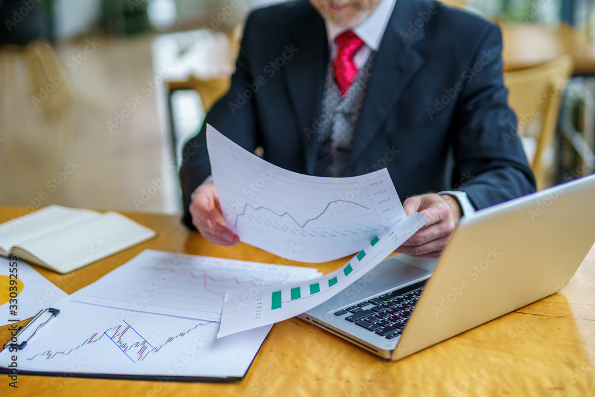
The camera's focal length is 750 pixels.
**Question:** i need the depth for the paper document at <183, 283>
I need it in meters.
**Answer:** 0.828 meters

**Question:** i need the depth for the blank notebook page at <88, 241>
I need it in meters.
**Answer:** 0.971 meters

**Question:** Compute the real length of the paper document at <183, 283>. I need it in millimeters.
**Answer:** 278 millimeters

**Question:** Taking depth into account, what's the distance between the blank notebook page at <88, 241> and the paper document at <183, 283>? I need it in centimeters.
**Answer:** 20.8 centimeters

